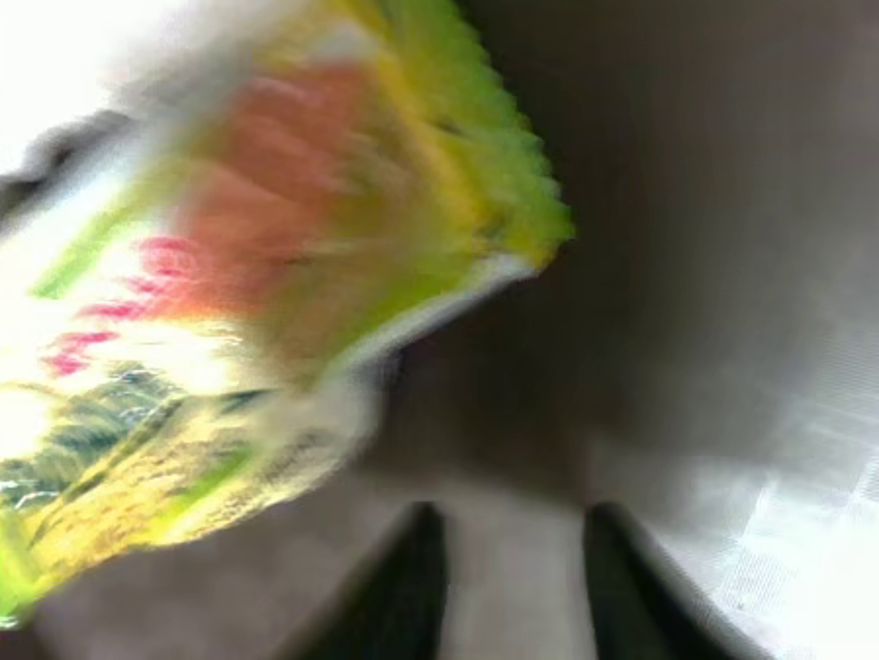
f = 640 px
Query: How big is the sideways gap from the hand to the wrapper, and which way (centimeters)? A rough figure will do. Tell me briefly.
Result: Just about 6 cm left.
